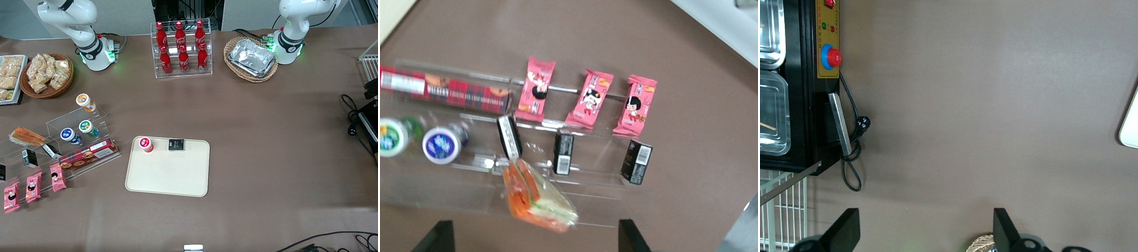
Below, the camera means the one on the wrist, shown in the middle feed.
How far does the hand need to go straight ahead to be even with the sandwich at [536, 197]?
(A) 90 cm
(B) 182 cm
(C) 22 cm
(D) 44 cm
C
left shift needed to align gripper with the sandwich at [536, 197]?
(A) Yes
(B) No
A
